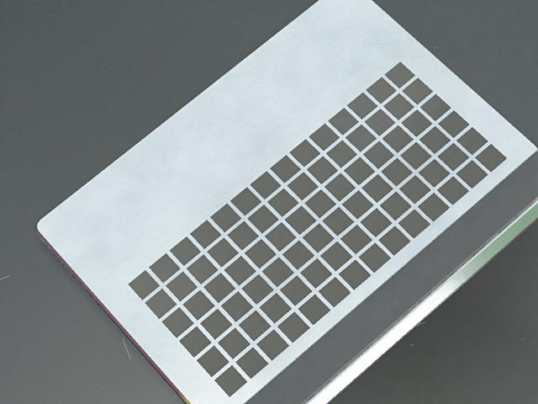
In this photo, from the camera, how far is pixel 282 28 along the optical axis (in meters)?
1.02

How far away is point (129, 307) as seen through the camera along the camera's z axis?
93.4 centimetres

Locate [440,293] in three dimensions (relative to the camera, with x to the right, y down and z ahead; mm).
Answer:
(94, 50, 736)

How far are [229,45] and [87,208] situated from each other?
0.569ft

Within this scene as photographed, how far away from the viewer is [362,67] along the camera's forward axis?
1001 millimetres

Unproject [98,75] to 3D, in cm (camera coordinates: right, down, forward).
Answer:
(-13.1, -9.8, 103.0)

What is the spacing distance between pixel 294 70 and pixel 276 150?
0.225 feet

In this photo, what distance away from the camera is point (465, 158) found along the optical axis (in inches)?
37.87

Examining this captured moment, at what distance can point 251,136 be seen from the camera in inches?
38.73

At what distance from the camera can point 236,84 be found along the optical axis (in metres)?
1.00

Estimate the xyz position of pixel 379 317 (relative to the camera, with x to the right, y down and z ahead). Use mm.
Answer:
(66, 69, 792)

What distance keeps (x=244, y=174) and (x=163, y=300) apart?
4.39 inches

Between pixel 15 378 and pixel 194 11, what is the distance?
1.048 feet

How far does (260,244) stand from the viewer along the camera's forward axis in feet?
3.10

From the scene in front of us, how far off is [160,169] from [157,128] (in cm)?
3.5

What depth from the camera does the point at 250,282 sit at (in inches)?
36.78

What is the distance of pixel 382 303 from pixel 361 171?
155 millimetres

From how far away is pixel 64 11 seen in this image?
1058 mm
